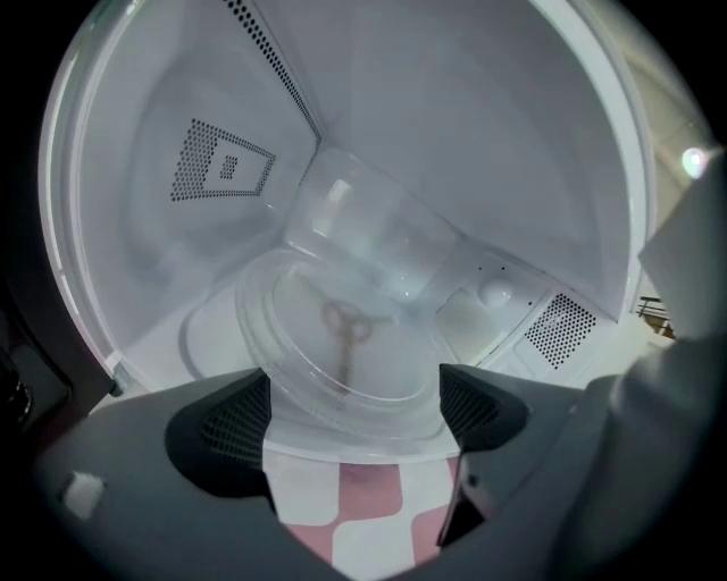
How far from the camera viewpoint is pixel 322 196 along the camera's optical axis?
0.767ft

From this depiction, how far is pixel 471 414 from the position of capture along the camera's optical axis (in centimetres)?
4.8

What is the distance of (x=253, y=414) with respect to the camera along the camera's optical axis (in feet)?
0.188

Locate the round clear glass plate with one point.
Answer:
(341,340)

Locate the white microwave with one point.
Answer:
[456,136]

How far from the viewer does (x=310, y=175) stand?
8.47 inches

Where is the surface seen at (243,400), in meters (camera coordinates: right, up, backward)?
(-0.045, -0.044, -0.052)

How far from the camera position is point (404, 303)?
1.079 feet

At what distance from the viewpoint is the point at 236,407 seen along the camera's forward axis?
47 millimetres

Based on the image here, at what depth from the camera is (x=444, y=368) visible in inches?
2.86

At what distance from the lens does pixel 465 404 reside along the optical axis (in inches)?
2.09
